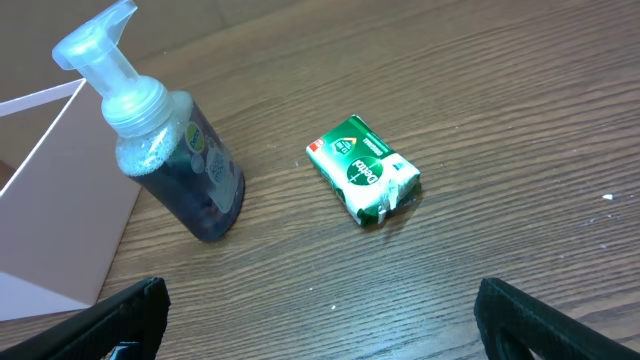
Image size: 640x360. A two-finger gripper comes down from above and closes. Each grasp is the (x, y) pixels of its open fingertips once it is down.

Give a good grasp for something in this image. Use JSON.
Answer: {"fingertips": [[331, 216], [387, 139]]}

